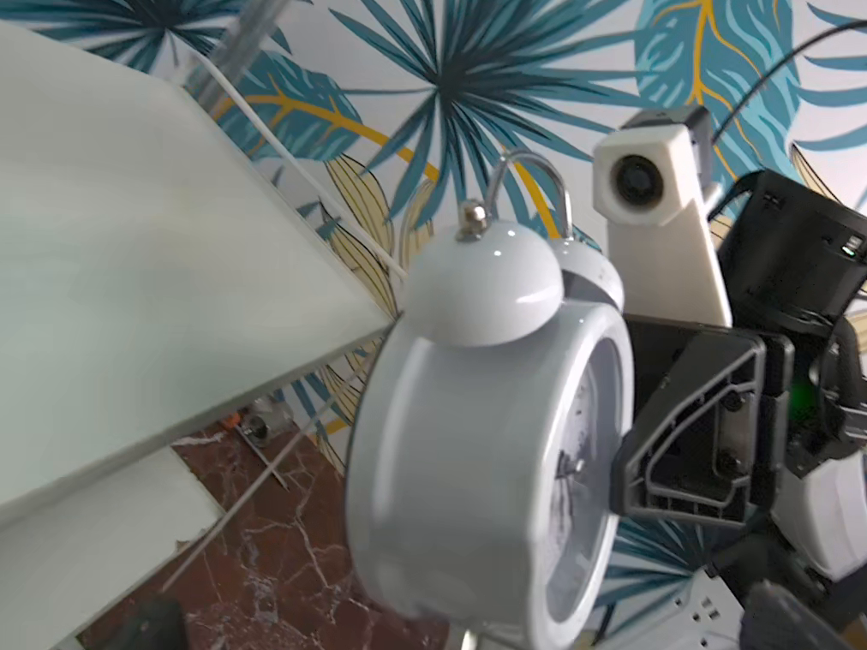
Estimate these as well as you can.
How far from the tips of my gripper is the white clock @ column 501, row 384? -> 0.043 m
